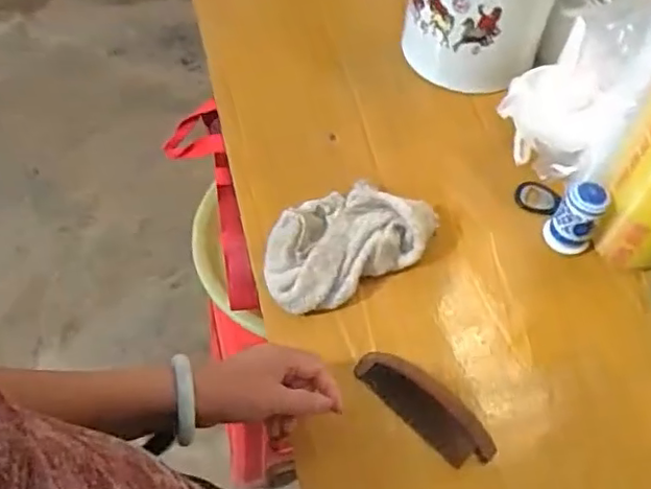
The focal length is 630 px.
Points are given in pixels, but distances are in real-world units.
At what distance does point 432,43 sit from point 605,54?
0.800ft

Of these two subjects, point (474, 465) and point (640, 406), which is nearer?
point (474, 465)

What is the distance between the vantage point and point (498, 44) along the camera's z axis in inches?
31.35

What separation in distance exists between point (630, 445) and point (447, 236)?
0.29m

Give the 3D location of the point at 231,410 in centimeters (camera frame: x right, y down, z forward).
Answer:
(-7.8, 13.7, 51.9)

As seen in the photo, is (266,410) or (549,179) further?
(549,179)

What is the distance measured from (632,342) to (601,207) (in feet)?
0.48

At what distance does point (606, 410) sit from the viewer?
67.5 centimetres

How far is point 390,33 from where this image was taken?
0.89 meters

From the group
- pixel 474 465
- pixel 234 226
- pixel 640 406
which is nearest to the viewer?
pixel 474 465

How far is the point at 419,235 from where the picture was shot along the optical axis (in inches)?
27.00

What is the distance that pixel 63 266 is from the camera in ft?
5.77

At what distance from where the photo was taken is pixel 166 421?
1.688 feet

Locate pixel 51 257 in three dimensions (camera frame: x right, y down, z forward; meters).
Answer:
(-0.767, 0.037, 1.759)

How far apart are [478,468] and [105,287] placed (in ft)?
4.53

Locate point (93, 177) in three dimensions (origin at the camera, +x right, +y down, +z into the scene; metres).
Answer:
(-0.749, -0.217, 2.027)

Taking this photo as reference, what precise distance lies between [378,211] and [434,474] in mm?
278

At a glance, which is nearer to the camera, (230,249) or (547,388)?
(547,388)

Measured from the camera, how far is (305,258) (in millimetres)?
677

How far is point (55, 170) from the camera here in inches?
80.50

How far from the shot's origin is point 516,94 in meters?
0.73

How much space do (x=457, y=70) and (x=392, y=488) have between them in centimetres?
53.3

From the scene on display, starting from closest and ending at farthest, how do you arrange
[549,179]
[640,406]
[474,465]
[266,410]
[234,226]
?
[266,410] → [474,465] → [640,406] → [549,179] → [234,226]
